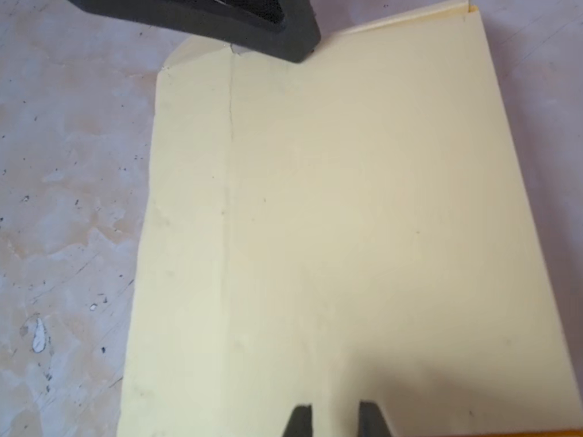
From where the picture was taken, the surface at <67, 270> is about 224 millimetres away.
From where the picture was taken, the surface at <506, 409> is about 99 millimetres away.
Compared with the surface at <197, 113>, the surface at <8, 305> is farther from the lens by 56 millimetres.
